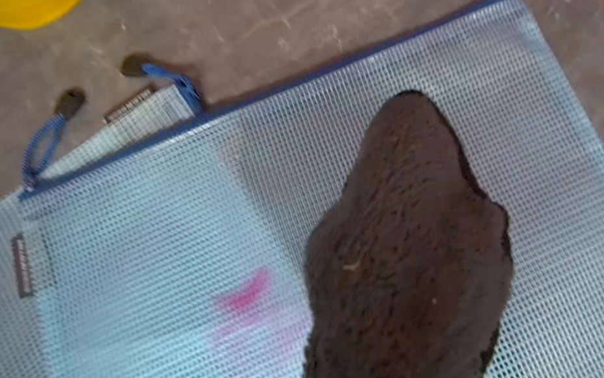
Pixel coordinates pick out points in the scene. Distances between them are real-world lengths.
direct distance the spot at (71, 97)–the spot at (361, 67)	19.1 centimetres
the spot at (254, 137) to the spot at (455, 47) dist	14.0 centimetres
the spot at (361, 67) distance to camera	27.9 centimetres
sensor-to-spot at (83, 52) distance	32.0 centimetres
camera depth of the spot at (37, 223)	29.7 centimetres
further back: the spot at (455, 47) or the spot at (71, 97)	The spot at (71, 97)
